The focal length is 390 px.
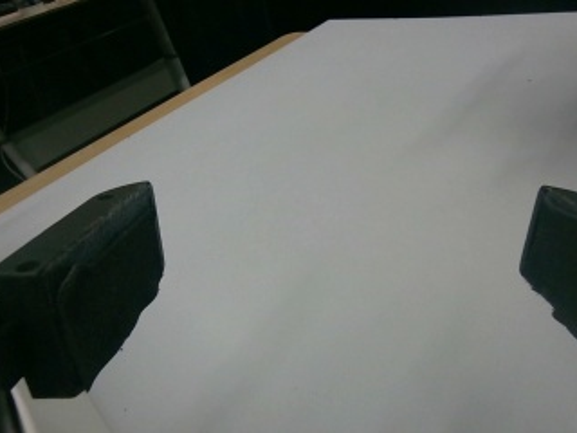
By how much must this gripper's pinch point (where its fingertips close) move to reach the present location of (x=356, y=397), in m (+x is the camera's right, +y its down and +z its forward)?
(0.013, 0.079, 0.062)

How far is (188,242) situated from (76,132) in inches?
64.22

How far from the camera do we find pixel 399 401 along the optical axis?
0.166 meters

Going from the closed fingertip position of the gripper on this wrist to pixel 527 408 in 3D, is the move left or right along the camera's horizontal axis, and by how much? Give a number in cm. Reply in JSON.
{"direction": "right", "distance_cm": 7.9}

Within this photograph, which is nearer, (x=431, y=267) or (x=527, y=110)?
(x=431, y=267)

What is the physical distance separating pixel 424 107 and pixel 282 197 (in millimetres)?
169

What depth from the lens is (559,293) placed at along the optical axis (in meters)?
0.079

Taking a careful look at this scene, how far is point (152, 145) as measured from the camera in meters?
0.435

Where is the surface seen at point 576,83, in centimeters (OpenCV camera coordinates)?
(25.5, -11.7, 32.8)

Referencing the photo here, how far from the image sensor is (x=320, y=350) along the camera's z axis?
195 millimetres

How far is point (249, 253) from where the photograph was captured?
26.3 centimetres

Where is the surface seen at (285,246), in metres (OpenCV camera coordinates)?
(-0.001, 0.020, 0.260)

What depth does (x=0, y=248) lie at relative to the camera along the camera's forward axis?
0.344 m

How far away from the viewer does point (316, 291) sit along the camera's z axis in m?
0.224

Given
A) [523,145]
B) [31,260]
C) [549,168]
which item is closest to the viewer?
[31,260]

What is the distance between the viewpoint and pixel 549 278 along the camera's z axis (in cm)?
8.2

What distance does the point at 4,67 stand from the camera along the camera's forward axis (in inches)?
63.05

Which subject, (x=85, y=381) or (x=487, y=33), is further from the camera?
(x=487, y=33)

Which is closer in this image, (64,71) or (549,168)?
(549,168)

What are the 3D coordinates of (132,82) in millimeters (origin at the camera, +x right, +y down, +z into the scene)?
(-673, -582, 1736)

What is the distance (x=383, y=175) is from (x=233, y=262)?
12.8 centimetres

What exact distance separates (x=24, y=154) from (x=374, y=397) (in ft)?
5.806

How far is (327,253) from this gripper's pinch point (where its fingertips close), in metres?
0.137

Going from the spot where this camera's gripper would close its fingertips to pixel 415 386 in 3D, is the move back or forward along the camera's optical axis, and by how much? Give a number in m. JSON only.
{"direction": "forward", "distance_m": 0.059}

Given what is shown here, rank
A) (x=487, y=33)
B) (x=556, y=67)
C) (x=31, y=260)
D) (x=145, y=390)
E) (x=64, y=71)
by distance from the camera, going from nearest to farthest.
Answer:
(x=31, y=260) < (x=145, y=390) < (x=556, y=67) < (x=487, y=33) < (x=64, y=71)

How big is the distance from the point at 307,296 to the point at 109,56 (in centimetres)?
200.3

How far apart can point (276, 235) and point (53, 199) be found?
25.2 cm
